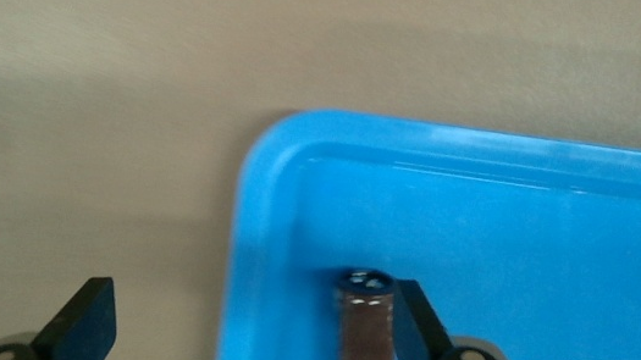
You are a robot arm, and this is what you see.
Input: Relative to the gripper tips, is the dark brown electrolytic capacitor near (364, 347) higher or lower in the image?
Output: lower
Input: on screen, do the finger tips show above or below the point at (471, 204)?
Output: below
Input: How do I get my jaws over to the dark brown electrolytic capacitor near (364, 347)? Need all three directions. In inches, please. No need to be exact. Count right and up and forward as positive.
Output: 2, -1, 1
